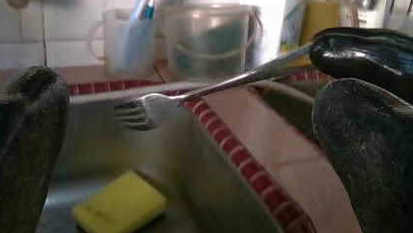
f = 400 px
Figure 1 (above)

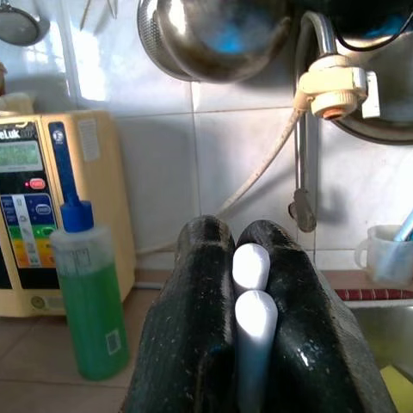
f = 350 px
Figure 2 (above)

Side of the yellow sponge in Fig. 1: left.
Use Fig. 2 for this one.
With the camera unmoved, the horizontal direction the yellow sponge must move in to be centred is left.
